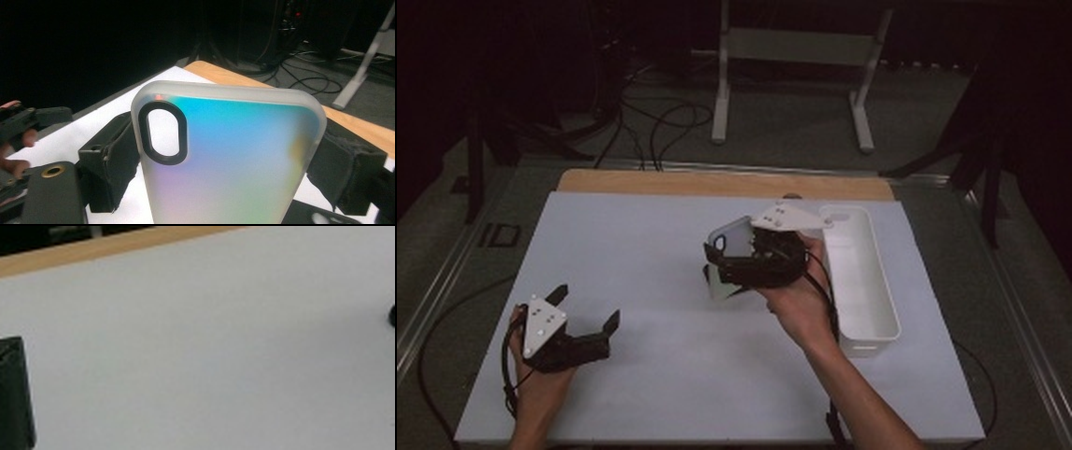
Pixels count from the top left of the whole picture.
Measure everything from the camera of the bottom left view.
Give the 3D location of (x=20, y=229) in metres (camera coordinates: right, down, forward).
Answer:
(-0.615, -0.379, 1.666)

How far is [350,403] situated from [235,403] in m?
0.059

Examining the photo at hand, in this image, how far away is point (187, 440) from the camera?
0.226 m

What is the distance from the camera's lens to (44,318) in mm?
328

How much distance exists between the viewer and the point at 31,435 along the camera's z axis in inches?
3.51

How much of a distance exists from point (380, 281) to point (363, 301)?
3.4 centimetres

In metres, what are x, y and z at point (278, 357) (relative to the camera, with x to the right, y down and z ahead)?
(0.048, 0.011, 0.275)

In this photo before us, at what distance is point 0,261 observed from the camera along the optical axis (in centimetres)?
46.2

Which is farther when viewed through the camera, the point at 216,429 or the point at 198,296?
the point at 198,296

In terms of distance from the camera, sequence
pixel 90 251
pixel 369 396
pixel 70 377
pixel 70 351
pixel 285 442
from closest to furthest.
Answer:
pixel 285 442, pixel 369 396, pixel 70 377, pixel 70 351, pixel 90 251

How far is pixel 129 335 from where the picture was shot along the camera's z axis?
0.304 meters

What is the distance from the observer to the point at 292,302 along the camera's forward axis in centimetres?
32.4

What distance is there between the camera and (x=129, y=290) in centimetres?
35.4

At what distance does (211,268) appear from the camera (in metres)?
0.376

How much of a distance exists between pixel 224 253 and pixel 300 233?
79 millimetres

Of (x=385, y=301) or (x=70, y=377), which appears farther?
(x=385, y=301)

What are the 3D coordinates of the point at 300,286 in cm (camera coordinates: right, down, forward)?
(7.6, -3.8, 34.5)

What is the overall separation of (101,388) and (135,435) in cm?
4.4

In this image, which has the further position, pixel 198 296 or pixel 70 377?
pixel 198 296

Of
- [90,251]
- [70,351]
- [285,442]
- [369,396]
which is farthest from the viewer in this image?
[90,251]

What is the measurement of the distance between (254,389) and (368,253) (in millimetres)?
199

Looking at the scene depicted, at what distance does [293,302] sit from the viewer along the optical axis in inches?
12.74

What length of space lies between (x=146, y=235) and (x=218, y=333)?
227 millimetres
